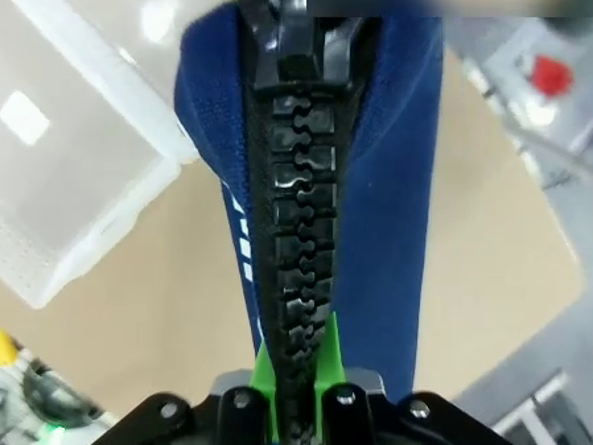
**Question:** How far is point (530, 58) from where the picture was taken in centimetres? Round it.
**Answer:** It's roughly 130 centimeters from the lens.

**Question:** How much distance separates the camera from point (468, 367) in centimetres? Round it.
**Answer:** Close to 60 centimeters.

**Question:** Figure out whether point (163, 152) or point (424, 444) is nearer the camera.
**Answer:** Looks like point (424, 444).

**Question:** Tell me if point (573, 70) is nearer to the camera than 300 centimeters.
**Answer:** yes

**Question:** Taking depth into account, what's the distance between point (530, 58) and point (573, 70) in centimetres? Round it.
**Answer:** Best guess: 18 centimeters.

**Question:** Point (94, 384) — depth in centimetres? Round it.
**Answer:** Estimated at 55 centimeters.

